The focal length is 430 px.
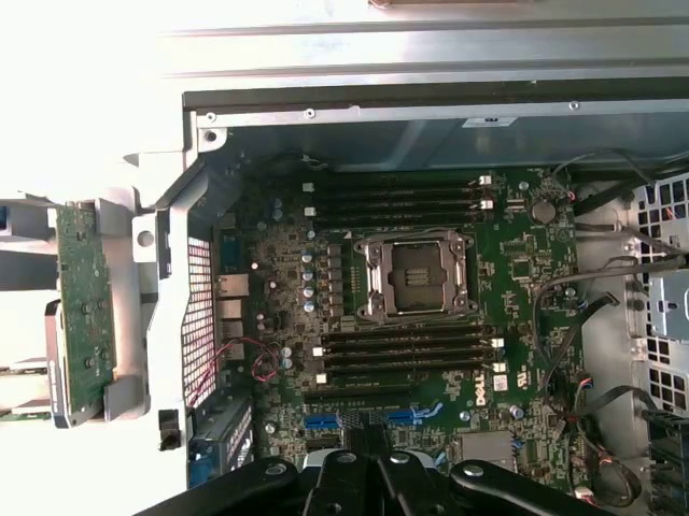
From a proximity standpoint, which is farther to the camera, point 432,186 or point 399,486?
point 432,186

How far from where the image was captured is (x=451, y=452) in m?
0.359

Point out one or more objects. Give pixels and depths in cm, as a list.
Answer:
- green motherboard (518, 258): 36.6 cm
- processor socket (415, 277): 36.0 cm

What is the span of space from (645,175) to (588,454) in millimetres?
244

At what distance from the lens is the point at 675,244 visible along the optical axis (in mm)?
341

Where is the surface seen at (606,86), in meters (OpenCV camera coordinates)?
(0.138, -0.093, 0.220)

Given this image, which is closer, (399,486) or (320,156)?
(399,486)

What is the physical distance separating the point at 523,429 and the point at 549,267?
5.59 inches

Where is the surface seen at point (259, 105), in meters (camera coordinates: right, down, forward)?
(-0.042, -0.080, 0.214)

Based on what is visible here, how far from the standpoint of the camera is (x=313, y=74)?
1.270 ft

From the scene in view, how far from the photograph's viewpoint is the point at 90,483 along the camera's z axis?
0.366 m

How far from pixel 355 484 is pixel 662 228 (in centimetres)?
38.1

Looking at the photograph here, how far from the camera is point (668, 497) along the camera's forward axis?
34.0 cm

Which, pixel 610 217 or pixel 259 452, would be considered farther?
pixel 610 217

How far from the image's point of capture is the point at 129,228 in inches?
14.64

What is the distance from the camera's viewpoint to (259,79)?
0.386m

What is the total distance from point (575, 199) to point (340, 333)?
24.3 centimetres

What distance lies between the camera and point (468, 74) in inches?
15.41
